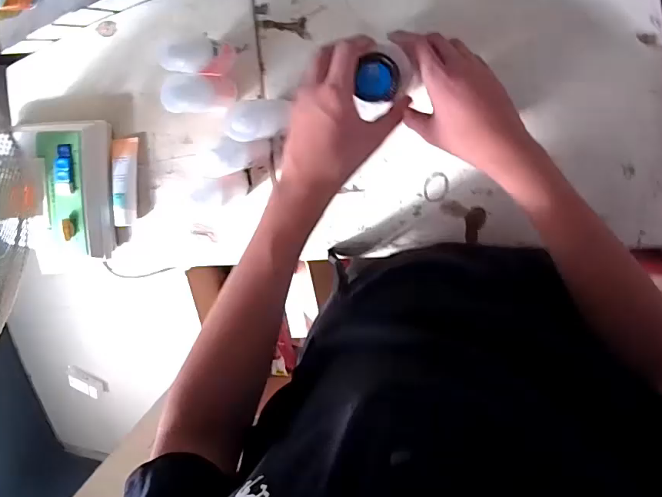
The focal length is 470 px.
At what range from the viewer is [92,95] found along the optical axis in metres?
0.62

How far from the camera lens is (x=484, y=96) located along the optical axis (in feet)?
1.24

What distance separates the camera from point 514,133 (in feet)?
1.21

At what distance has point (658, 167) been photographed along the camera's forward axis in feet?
1.53

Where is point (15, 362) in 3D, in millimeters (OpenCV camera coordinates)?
(-1549, 520, 1883)

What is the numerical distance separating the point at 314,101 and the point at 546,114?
275mm

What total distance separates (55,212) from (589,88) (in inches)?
29.06

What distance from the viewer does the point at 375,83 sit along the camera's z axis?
384 millimetres

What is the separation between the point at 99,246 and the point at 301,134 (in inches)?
17.07

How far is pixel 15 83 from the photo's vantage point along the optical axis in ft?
2.13

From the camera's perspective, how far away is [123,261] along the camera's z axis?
1.06 m

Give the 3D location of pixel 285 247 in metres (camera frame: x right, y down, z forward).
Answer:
(-0.036, -0.001, 0.379)

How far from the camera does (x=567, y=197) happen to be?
347 mm

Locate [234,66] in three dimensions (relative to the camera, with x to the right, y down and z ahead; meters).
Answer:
(-0.123, -0.231, 0.559)

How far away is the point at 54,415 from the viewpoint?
1960 millimetres

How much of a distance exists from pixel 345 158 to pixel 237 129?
0.466 feet
